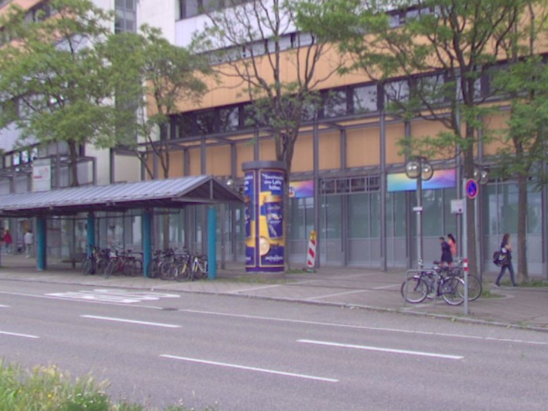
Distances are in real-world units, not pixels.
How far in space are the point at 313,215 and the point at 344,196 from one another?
1652mm

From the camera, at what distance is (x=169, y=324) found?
1598 centimetres

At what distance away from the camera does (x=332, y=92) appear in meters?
36.0

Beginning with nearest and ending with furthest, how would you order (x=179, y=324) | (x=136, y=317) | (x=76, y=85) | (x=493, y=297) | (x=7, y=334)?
(x=7, y=334), (x=179, y=324), (x=136, y=317), (x=493, y=297), (x=76, y=85)

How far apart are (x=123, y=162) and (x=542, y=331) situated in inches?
1391

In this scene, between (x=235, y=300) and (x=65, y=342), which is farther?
(x=235, y=300)

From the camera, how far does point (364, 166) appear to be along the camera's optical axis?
34274mm

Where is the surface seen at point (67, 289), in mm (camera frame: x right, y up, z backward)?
(-7295, -2900, -26993)

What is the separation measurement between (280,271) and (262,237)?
139cm

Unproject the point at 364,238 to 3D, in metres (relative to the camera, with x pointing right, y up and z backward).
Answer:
(4.18, -1.50, -34.29)

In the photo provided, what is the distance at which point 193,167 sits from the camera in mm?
40818

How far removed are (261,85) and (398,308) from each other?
14992mm

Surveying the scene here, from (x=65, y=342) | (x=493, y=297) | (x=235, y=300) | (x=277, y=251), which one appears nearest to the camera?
(x=65, y=342)

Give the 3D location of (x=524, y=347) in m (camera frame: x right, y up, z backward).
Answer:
(4.26, -2.35, -12.55)

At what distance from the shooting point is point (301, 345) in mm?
12337

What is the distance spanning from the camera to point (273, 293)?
911 inches

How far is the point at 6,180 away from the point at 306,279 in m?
35.3

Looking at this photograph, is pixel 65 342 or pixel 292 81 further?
pixel 292 81

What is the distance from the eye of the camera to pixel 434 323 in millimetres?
16143

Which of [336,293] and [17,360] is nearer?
[17,360]

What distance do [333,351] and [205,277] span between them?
16.6 meters

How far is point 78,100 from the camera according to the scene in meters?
38.8

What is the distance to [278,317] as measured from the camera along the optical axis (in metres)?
17.7
